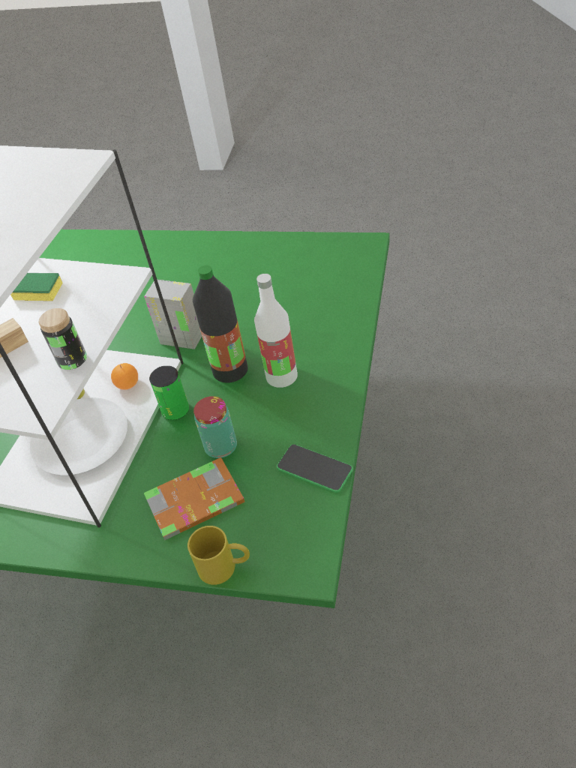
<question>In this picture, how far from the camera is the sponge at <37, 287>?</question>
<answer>That's 1.62 m.</answer>
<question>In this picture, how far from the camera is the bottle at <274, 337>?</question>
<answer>That's 1.67 m.</answer>
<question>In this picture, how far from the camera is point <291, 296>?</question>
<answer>That's 2.01 m.</answer>
